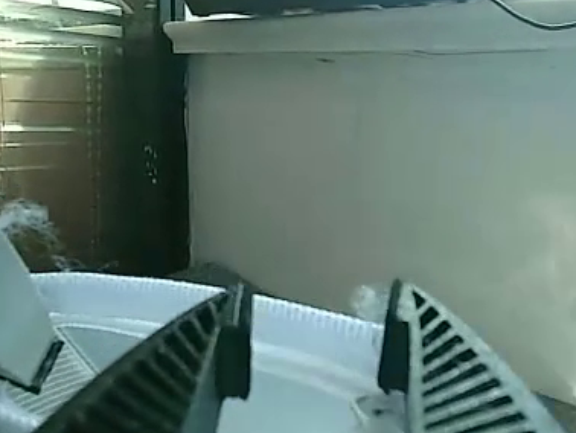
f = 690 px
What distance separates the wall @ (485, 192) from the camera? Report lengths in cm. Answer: That's 49.5cm.
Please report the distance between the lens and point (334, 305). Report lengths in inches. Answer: Close to 24.6in.
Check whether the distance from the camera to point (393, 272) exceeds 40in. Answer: Nope.
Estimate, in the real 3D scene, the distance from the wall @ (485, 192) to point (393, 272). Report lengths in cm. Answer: Looks like 11.2cm.
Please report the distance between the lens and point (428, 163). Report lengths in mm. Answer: Estimated at 528mm.
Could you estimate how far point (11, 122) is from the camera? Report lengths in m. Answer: 0.667m, roughly.
